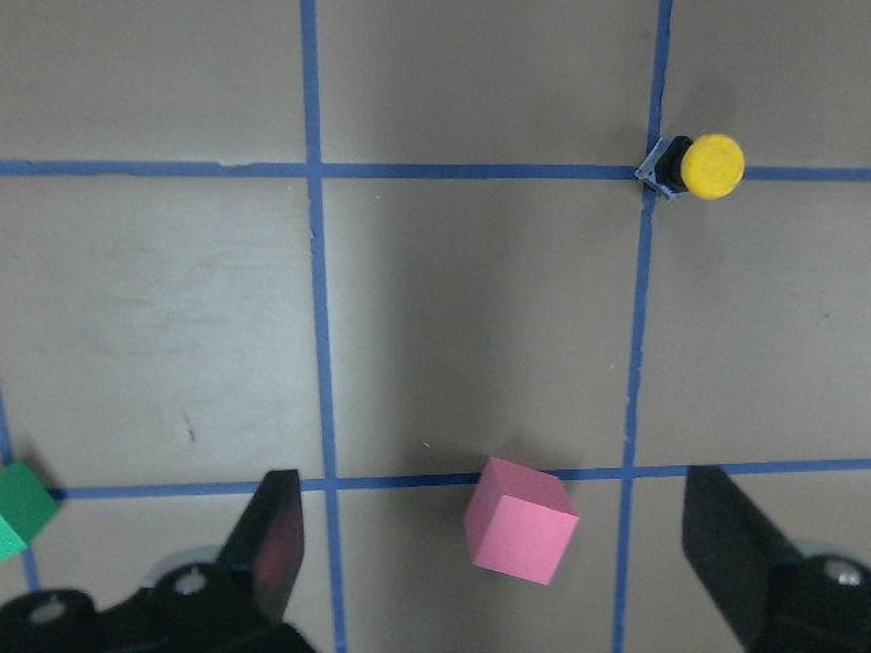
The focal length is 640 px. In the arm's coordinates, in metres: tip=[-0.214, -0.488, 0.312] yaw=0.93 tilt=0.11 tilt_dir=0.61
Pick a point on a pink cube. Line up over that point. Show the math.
Pink cube: at (521, 517)
Where the gripper would land: (428, 277)
Error right in the picture ≈ 0.059 m
Error up in the picture ≈ -0.164 m
Picture right, in the arm's axes = (cos(yaw), sin(yaw)) = (cos(0.93), sin(0.93)) = (0.598, 0.802)
Picture up, in the arm's axes = (-sin(yaw), cos(yaw)) = (-0.802, 0.598)
Move = error right × picture right + error up × picture up = 0.059 × (0.598, 0.802) + (-0.164) × (-0.802, 0.598) = (0.167, -0.051) m
Target = tip + move = (-0.214, -0.488) + (0.167, -0.051) = (-0.047, -0.539) m
Distance to move = √(0.167² + (-0.051)²) = 0.175 m
Lined up before the move (within 0.02 m)? 0.175 ≥ 0.02, so no
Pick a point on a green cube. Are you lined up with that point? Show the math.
Green cube: at (29, 506)
Where the gripper would land: (428, 277)
Error right in the picture ≈ -0.292 m
Error up in the picture ≈ -0.153 m
Picture right, in the arm's axes = (cos(yaw), sin(yaw)) = (cos(0.93), sin(0.93)) = (0.598, 0.802)
Picture up, in the arm's axes = (-sin(yaw), cos(yaw)) = (-0.802, 0.598)
Move = error right × picture right + error up × picture up = -0.292 × (0.598, 0.802) + (-0.153) × (-0.802, 0.598) = (-0.052, -0.326) m
Target = tip + move = (-0.214, -0.488) + (-0.052, -0.326) = (-0.266, -0.814) m
Distance to move = √((-0.052)² + (-0.326)²) = 0.330 m
Lined up (within 0.02 m)? 0.330 ≥ 0.02, so no
